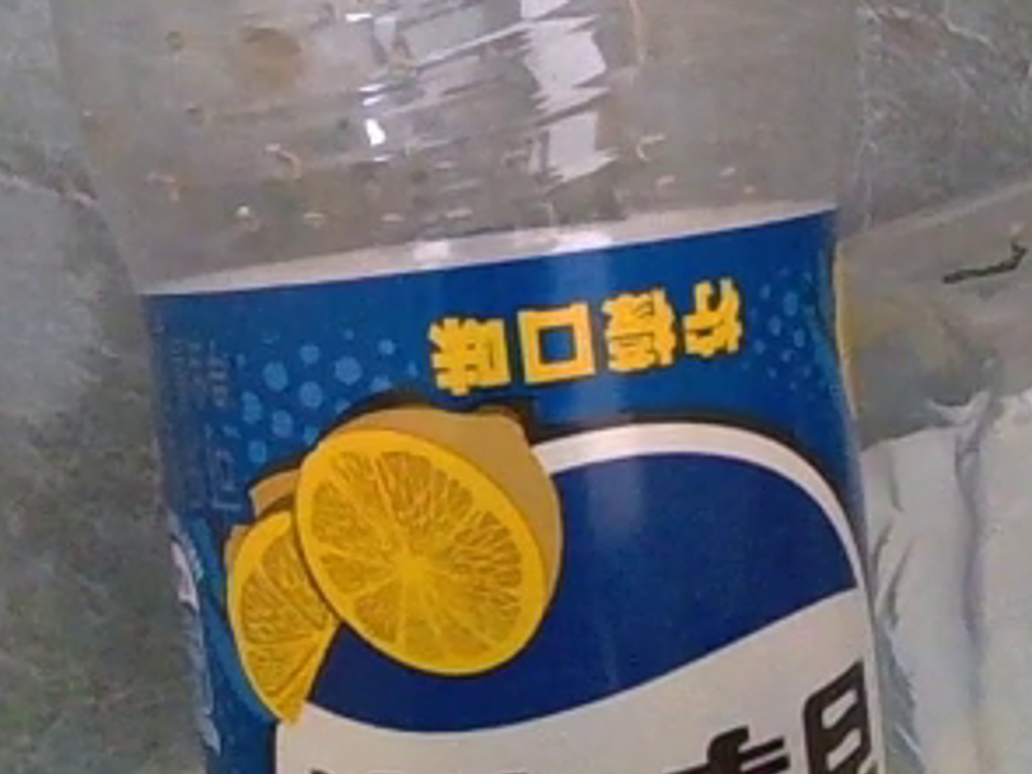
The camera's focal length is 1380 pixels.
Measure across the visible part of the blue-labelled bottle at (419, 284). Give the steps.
True size ≈ 4.9 cm
Endpoints: (147, 300), (832, 261)
Size in pixels = √((832 − 147)² + (300 − 261)²) = 686 px
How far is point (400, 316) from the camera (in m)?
0.088
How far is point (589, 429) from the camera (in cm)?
8.8
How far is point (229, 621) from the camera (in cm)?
9.7
